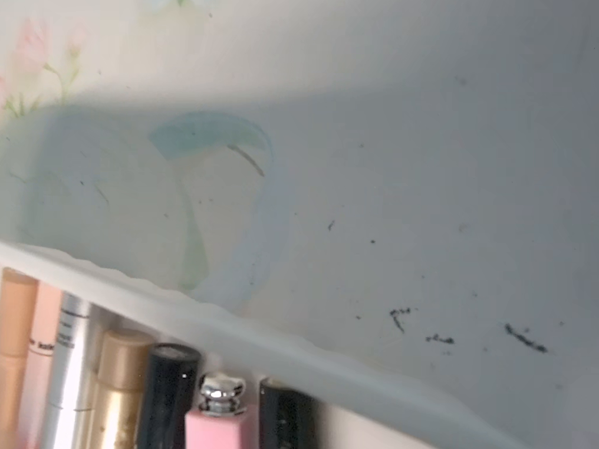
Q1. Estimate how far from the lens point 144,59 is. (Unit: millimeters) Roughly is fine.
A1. 164 millimetres

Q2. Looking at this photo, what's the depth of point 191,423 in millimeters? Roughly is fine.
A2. 121 millimetres

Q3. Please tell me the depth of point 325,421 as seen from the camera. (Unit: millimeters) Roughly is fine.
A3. 133 millimetres

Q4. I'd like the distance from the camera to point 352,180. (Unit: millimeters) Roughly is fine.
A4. 138 millimetres

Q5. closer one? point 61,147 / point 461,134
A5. point 461,134

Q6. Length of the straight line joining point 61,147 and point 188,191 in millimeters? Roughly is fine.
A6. 76 millimetres

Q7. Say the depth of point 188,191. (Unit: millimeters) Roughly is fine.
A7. 153 millimetres

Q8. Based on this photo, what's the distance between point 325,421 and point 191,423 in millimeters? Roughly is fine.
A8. 44 millimetres

